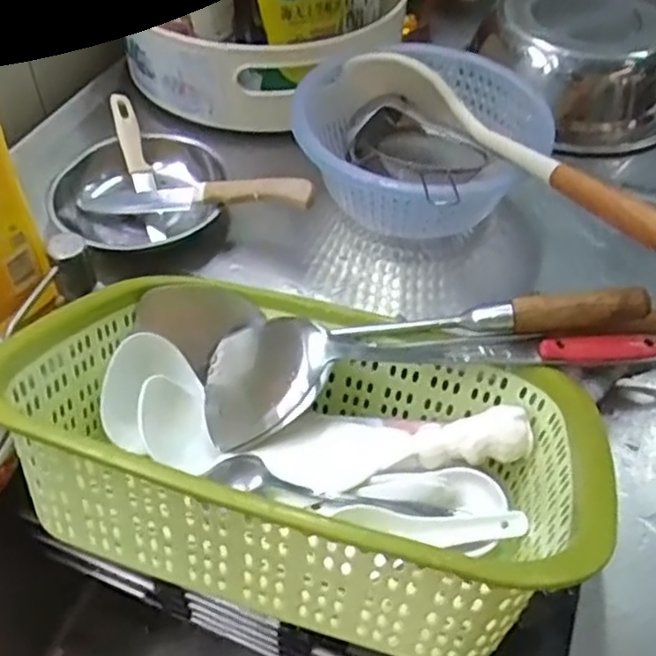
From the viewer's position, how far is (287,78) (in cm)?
64.5

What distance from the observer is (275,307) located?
0.529 m

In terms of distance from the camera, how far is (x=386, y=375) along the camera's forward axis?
518mm

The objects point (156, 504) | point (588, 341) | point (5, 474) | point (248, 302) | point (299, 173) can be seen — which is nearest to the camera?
point (156, 504)

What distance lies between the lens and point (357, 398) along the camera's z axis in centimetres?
52.6

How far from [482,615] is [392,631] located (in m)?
0.047

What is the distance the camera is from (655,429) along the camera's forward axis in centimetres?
47.8

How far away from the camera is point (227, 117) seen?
2.188 feet

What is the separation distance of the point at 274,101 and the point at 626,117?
1.213 ft

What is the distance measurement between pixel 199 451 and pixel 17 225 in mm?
198

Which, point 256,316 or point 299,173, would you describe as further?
point 299,173

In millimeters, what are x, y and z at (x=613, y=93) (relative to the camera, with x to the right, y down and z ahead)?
(291, -239, 715)

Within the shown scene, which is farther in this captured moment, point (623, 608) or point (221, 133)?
point (221, 133)

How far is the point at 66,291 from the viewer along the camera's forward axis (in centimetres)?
52.0

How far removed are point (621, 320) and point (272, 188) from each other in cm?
27.9

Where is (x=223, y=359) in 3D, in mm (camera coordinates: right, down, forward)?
(-78, 23, 521)

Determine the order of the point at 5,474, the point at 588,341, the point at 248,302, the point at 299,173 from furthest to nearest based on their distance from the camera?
the point at 299,173 → the point at 248,302 → the point at 588,341 → the point at 5,474

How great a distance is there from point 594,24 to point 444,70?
0.188m

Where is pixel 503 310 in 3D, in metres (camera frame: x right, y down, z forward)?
(0.121, -0.012, 0.485)

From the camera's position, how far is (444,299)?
570mm

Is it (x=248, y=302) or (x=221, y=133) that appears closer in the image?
(x=248, y=302)

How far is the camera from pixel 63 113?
719mm

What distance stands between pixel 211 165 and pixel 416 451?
12.19 inches
